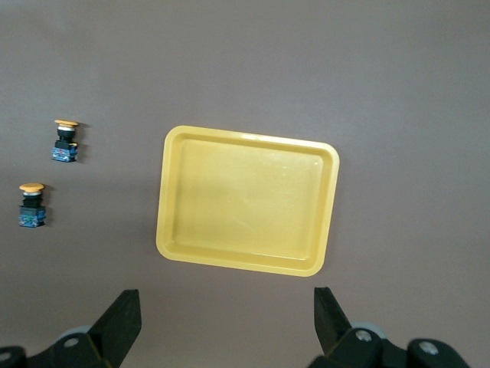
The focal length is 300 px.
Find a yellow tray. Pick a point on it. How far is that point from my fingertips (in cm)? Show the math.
Where the fingertips would meet: pixel (227, 293), depth ≈ 16.4 cm
Yellow tray: pixel (247, 198), depth ≈ 59.6 cm
Ahead = object depth - fingertip depth = 59.6 - 16.4 = 43.2 cm
Right of the fingertips ≈ 1.3 cm
Down from the fingertips ≈ -3.2 cm
Total distance = √(ahead² + right² + down²) = √(43.2² + 1.3² + (-3.2)²) = 43.3 cm
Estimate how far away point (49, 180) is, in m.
0.61
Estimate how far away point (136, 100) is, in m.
0.58
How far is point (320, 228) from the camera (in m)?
0.58
